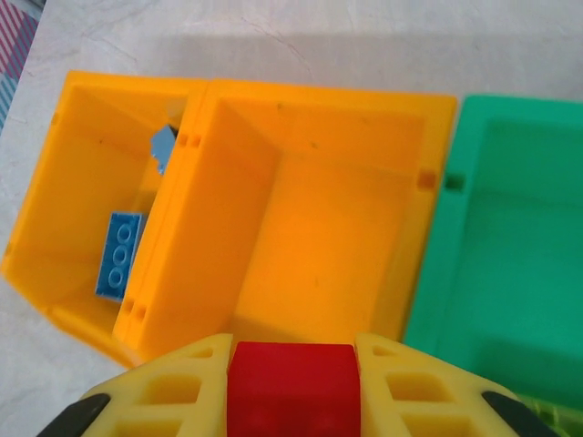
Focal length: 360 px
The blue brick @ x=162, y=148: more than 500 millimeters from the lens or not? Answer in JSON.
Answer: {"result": false}
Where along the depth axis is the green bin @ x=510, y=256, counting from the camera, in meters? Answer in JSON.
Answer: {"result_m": 0.182}
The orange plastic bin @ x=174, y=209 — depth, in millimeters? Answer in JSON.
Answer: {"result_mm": 177}
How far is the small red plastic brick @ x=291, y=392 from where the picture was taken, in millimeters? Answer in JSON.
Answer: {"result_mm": 67}
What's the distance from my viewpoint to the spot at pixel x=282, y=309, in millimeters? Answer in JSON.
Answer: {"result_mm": 226}
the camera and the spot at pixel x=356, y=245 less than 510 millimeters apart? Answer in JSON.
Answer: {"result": true}
